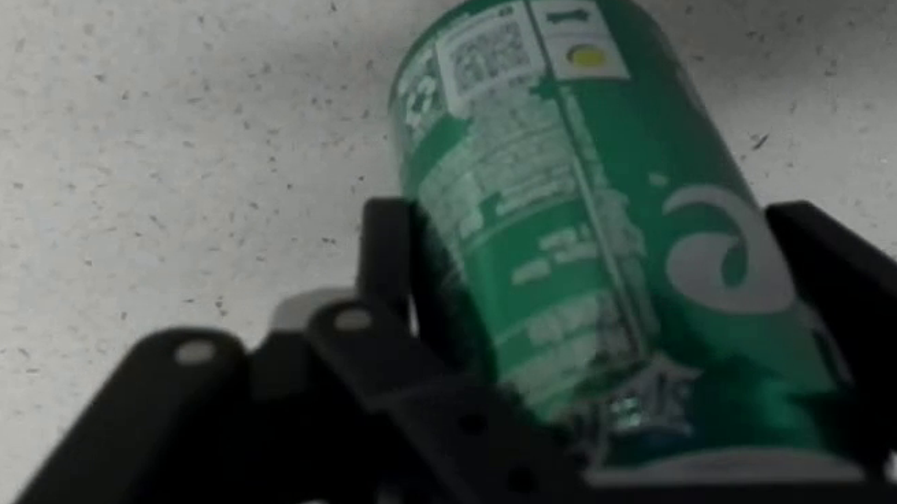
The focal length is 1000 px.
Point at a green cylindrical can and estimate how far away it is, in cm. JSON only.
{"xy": [633, 318], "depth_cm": 12.5}
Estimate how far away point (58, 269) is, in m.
0.306
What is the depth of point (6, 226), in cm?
29.3
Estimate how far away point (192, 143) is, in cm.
28.5
